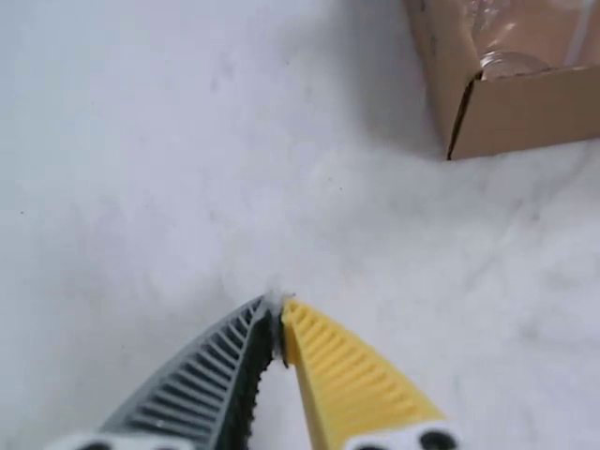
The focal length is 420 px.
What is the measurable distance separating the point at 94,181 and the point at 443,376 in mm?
176

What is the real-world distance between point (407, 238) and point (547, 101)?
0.221ft

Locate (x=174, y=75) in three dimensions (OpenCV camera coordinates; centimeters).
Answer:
(-6.5, -7.8, 22.0)

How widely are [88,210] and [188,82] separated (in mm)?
80

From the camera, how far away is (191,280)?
177 millimetres

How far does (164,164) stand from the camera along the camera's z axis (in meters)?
0.20

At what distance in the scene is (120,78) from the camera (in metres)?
0.23

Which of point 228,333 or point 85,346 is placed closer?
point 228,333

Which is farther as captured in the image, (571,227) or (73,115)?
(73,115)

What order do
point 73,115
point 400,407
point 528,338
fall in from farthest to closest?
point 73,115, point 528,338, point 400,407

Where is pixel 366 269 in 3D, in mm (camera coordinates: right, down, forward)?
(26, 17, 166)

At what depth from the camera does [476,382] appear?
0.481 feet

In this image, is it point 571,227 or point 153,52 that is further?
point 153,52

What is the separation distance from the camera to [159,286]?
0.18m

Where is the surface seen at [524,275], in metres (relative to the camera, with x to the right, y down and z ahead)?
(0.082, 0.018, 0.156)

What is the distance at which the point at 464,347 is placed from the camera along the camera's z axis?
15.1cm

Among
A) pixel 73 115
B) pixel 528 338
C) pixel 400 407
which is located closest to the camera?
pixel 400 407

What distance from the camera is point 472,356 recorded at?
14.9 cm

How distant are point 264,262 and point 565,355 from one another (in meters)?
0.11

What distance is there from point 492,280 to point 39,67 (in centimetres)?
25.9

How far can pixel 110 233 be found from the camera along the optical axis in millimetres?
192

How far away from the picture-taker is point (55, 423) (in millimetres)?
165

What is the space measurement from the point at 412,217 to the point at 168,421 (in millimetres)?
120
